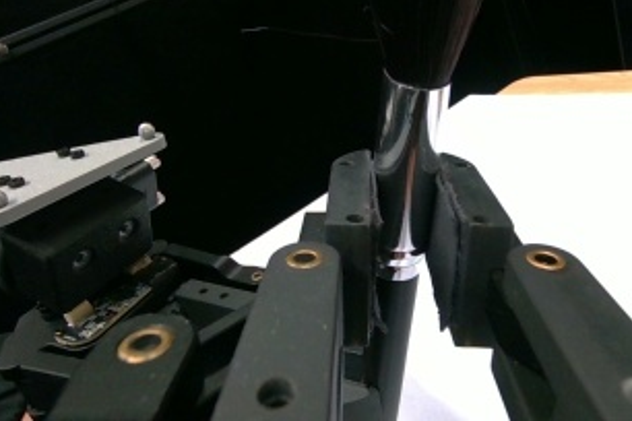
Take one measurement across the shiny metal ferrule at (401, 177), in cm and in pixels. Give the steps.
Actual span ≈ 1.2 cm
Opposite edges: (377, 174), (434, 183)
Span in pixels = √((434 − 377)² + (183 − 174)²) = 58 px
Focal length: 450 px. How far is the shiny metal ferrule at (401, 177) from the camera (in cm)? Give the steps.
Distance from the camera = focal length × actual span ÷ span in pixels = 450 × 1.2 ÷ 58 = 9.3 cm
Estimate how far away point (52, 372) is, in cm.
13.8
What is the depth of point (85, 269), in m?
0.150
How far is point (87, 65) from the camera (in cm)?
91.3
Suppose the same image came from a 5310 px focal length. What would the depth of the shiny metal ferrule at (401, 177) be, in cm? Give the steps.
Distance from the camera = focal length × actual span ÷ span in pixels = 5310 × 1.2 ÷ 58 = 109.9 cm
